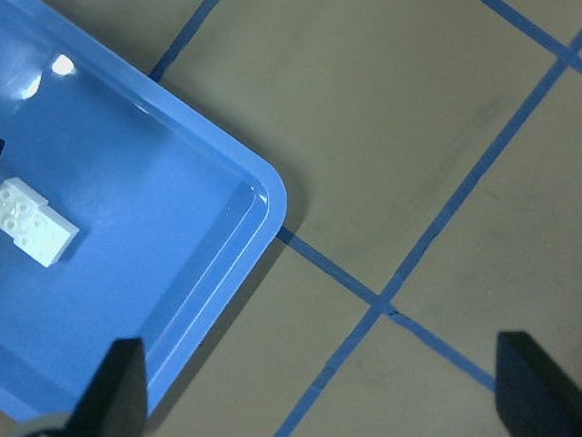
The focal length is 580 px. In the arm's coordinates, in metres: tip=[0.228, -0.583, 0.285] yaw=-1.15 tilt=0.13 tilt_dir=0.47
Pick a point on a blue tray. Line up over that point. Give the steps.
Blue tray: pixel (176, 207)
Where the gripper would land: (296, 224)
Offset right in the image ≈ -0.092 m
Offset up in the image ≈ 0.016 m
Image right, in the arm's axes = (cos(yaw), sin(yaw)) = (cos(-1.15), sin(-1.15)) = (0.408, -0.913)
Image up, in the arm's axes = (-sin(yaw), cos(yaw)) = (0.913, 0.408)
Move = offset right * image right + offset up * image up = -0.092 * (0.408, -0.913) + 0.016 * (0.913, 0.408) = (-0.023, 0.091) m
Goal = tip + move = (0.228, -0.583) + (-0.023, 0.091) = (0.205, -0.492) m
Distance to move = sqrt((-0.023)^2 + 0.091^2) = 0.094 m
Lined up before the move (within 0.02 m)? 0.094 >= 0.02, so no
